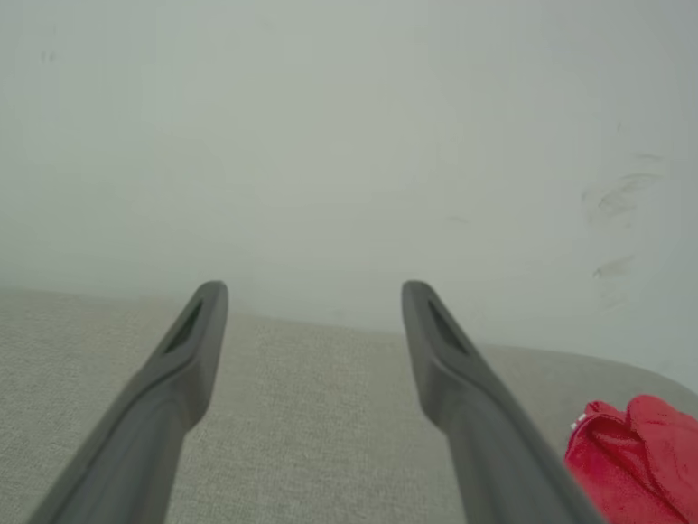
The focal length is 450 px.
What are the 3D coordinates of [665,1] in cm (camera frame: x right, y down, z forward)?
(33.4, -27.6, 48.5)

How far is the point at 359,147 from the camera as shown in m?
0.560

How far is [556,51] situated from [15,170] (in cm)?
73.6

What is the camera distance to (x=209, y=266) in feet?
2.077

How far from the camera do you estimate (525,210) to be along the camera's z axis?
57.6 cm

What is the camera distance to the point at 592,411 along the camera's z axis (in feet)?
1.067

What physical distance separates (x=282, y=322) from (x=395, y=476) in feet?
0.709

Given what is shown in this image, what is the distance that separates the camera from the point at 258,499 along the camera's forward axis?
0.250 metres

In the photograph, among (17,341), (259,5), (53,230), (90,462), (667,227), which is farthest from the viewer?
(53,230)

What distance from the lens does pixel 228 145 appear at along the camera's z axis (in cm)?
56.9

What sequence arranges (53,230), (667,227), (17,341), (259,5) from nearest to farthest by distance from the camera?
1. (17,341)
2. (259,5)
3. (667,227)
4. (53,230)

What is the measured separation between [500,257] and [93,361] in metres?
0.491

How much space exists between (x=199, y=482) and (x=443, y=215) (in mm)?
437

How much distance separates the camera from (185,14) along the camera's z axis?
1.697 ft

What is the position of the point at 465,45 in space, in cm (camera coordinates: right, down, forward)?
(13.0, -24.5, 51.2)

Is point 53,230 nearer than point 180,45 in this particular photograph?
No

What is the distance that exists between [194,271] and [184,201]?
0.105 metres

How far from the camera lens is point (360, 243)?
606 mm

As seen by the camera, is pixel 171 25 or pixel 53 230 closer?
pixel 171 25

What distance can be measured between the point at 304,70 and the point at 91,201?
0.362 metres

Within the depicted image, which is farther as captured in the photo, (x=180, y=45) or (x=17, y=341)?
(x=180, y=45)

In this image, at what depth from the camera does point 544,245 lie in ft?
1.940

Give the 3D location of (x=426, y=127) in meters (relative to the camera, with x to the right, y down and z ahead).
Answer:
(0.092, -0.163, 0.547)
